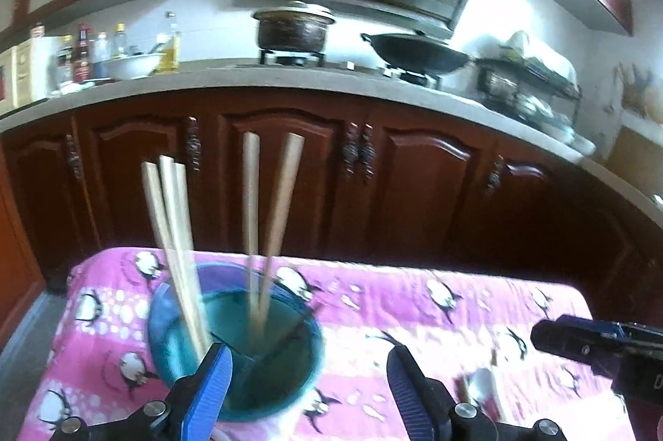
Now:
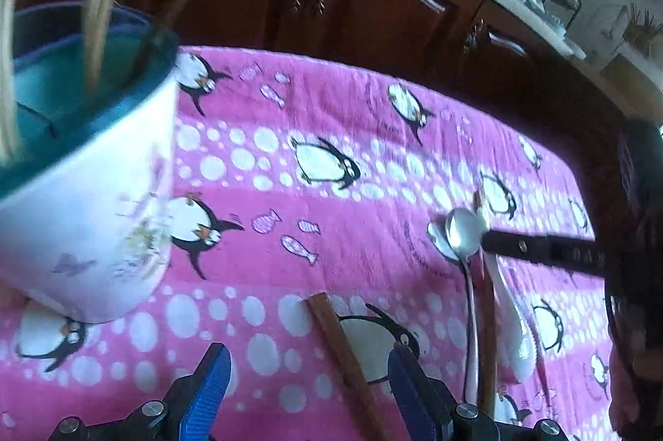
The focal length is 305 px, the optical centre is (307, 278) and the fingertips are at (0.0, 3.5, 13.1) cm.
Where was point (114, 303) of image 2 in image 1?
out of view
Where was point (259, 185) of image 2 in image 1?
[347, 372]
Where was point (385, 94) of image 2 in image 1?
[425, 290]
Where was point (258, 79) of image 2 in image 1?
[339, 290]
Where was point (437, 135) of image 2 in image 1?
[463, 313]
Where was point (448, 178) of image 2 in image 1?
[472, 345]
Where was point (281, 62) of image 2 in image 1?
[354, 274]
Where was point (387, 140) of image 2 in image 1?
[428, 326]
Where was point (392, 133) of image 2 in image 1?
[431, 320]
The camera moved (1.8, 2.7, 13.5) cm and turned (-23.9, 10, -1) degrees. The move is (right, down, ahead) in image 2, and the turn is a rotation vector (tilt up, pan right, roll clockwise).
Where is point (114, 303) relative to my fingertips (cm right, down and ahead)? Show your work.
Same point in image 1: out of view, so can't triangulate
Estimated depth ≈ 12.6 cm
Right of the camera ≈ -9.3 cm
Down from the camera ≈ 1.2 cm
Offset = (right, down, depth) - fingertips = (-9.3, 1.2, 12.6) - (0.0, 3.5, 13.1) = (-9.3, -2.3, -0.5) cm
If I closed now, would that point be between the fingertips? no
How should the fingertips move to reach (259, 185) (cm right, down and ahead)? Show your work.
Same point in image 1: (347, 372)
Lens distortion: too large to triangulate
Estimated depth ≈ 20.1 cm
Right of the camera ≈ -3.3 cm
Down from the camera ≈ -6.4 cm
Offset = (right, down, depth) - fingertips = (-3.3, -6.4, 20.1) - (0.0, 3.5, 13.1) = (-3.3, -9.9, 7.0) cm
If I closed now, would that point be between the fingertips? no
